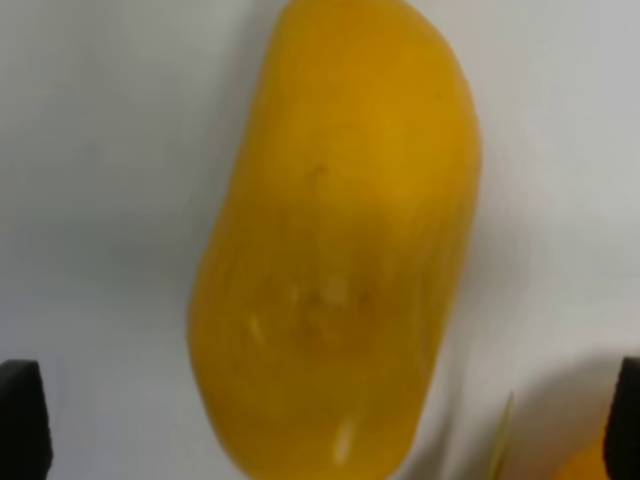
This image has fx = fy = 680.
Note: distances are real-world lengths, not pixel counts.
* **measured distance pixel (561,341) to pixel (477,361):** 0.023 meters
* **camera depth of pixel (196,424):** 0.199 meters
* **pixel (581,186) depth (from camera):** 0.186 meters
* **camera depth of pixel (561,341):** 0.187 meters
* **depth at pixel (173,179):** 0.198 meters
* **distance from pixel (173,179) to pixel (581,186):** 0.114 meters
